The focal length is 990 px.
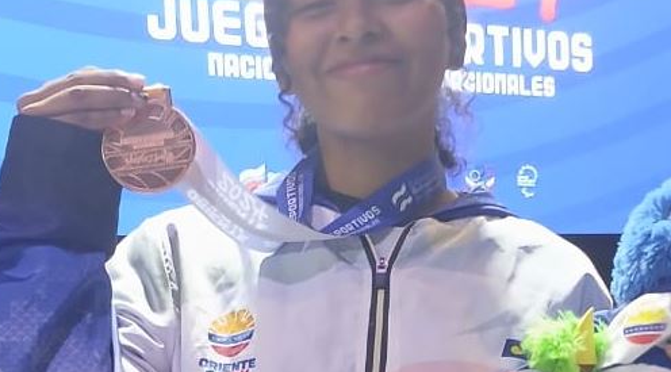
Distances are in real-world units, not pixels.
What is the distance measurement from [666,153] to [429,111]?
171 cm

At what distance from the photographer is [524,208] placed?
2237 mm

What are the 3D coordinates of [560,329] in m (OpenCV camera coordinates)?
(0.16, 0.10, 0.72)

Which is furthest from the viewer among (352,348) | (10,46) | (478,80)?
(478,80)

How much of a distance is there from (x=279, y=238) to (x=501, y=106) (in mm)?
1423

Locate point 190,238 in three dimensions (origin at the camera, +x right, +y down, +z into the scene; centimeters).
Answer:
(-13, 5, 90)

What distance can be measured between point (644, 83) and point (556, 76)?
0.29 meters

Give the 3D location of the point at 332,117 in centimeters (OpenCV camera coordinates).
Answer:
(0, -6, 88)

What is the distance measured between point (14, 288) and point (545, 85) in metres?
1.69

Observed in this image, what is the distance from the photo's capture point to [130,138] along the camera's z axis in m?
0.81

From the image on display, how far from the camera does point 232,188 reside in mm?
845

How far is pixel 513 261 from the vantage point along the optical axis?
0.87m

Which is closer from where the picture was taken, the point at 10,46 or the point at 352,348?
the point at 352,348

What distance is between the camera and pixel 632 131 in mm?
2401

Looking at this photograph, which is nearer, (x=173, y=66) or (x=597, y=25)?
(x=173, y=66)

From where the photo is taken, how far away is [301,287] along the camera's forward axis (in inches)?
34.0

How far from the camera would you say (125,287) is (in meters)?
0.85

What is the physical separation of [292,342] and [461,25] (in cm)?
34

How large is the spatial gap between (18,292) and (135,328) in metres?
0.11

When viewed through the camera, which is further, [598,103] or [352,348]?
[598,103]

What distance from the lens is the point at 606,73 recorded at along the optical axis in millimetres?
2381

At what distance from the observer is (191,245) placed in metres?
0.90

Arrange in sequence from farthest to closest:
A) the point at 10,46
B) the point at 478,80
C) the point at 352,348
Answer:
1. the point at 478,80
2. the point at 10,46
3. the point at 352,348
